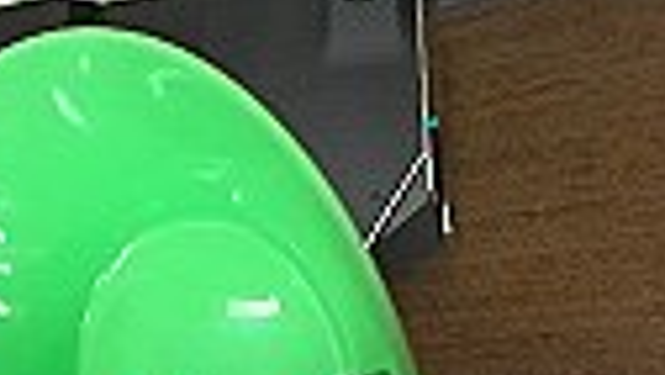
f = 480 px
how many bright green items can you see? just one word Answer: one
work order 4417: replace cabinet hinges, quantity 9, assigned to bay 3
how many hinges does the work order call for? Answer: 9 hinges
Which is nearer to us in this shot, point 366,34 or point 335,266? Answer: point 335,266
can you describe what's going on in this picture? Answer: a shiny, rounded green object fills much of the left side, with bright reflections on it. behind it is something dark grey with a thin white edge, and a brown wood-grain surface takes up the right side. the picture is pretty blurry.
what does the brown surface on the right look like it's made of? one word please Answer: wood
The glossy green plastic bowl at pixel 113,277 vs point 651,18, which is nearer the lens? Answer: glossy green plastic bowl at pixel 113,277
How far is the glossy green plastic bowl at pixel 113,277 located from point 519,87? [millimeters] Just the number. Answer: 632
